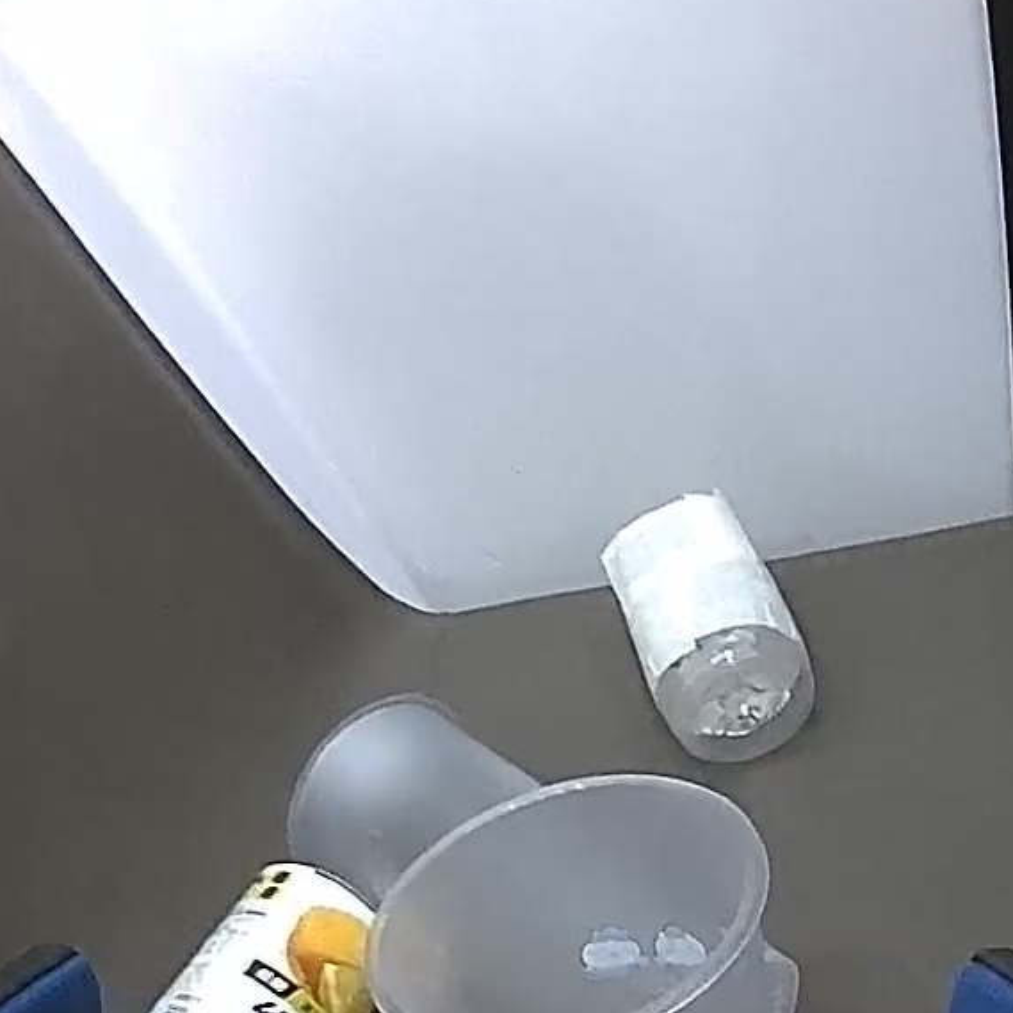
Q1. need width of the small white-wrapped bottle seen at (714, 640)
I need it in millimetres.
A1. Probably around 60 millimetres.

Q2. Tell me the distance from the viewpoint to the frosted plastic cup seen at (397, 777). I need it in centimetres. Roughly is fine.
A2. About 47 centimetres from the camera.

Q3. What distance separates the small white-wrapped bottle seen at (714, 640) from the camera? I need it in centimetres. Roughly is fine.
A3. Estimated at 48 centimetres.

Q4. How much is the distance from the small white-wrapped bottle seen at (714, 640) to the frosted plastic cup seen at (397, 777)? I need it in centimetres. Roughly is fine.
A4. I'd say 13 centimetres.

